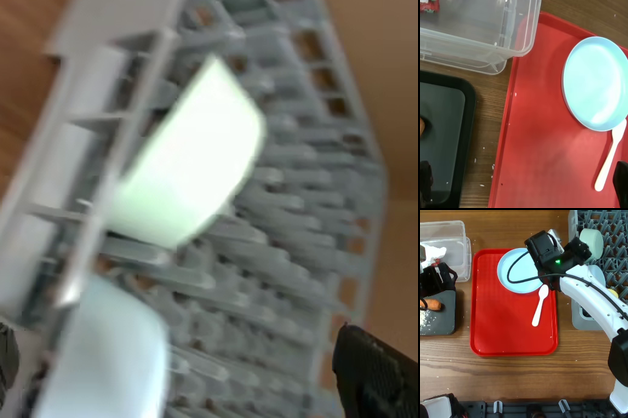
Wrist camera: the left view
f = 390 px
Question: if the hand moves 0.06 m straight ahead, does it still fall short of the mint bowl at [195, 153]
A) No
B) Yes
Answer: B)

